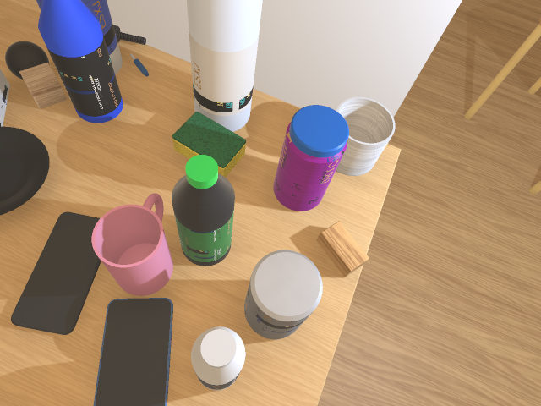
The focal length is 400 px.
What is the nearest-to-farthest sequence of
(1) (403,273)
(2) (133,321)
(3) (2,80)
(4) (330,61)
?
(2) (133,321) < (3) (2,80) < (4) (330,61) < (1) (403,273)

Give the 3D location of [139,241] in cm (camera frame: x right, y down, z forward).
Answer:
(-16.6, 4.9, 50.5)

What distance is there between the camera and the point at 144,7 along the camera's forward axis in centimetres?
108.5

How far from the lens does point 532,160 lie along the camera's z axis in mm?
1550

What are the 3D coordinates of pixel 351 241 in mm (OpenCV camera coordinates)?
(106, 50, 521)

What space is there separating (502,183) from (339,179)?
1.16 metres

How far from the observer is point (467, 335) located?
1190 millimetres

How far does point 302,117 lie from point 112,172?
0.28m

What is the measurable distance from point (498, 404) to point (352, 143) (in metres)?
1.00

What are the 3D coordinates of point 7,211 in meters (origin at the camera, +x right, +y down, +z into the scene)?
(-0.325, 0.011, 0.492)

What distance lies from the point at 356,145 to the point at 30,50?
1.598 feet

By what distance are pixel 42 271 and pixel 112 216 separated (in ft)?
0.43

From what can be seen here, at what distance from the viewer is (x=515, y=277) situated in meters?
1.30

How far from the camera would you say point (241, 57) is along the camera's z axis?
0.49 meters

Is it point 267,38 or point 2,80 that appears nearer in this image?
point 2,80

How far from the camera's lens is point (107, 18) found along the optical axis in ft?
1.88

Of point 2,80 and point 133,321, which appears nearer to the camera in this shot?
point 133,321

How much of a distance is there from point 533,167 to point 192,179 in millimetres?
1603

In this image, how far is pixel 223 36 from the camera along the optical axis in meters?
0.46

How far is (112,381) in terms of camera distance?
43.0cm

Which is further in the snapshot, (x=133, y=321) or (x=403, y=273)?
(x=403, y=273)

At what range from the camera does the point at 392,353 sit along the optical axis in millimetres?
1138

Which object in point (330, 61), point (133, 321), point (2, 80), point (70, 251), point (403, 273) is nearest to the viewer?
point (133, 321)
